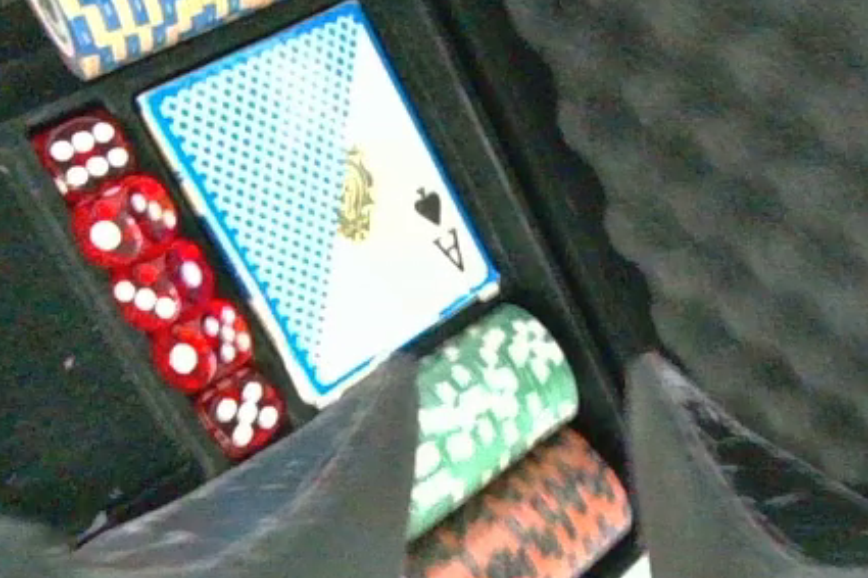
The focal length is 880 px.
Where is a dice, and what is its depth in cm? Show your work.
Location: (80, 148)
Opposite edges: (48, 173), (123, 132)
Apparent size = sqrt((123 - 48)^2 + (173 - 132)^2) = 85 px
Real size: about 1.9 cm
Distance from the camera = focal length * real size / apparent size = 880 * 1.9 / 85 = 19.7 cm
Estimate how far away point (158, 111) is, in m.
0.213
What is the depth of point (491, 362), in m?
0.246
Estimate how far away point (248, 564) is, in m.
0.087
